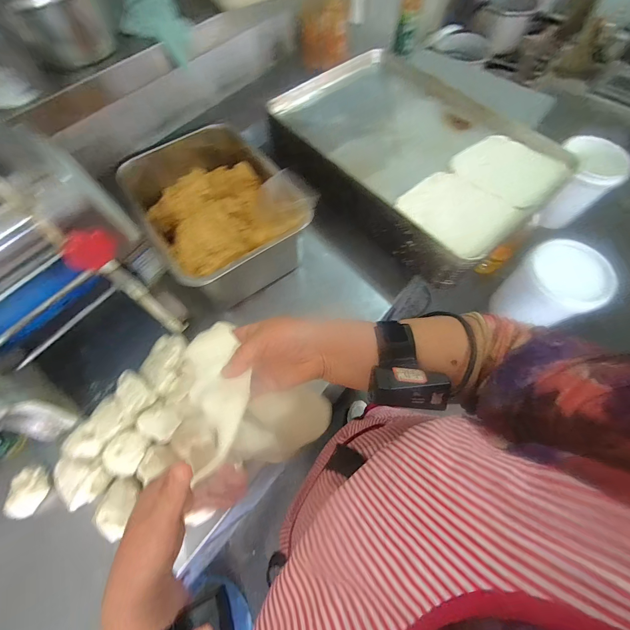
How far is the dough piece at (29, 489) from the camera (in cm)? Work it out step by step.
Edge pixels: (44, 468), (6, 517)
Real size: about 9.7 cm
Apparent size = sqrt((44 - 6)^2 + (517 - 468)^2) = 62 px
Focal length: about 300 px
Depth = focal length * real size / apparent size = 300 * 9.7 / 62 = 46.9 cm
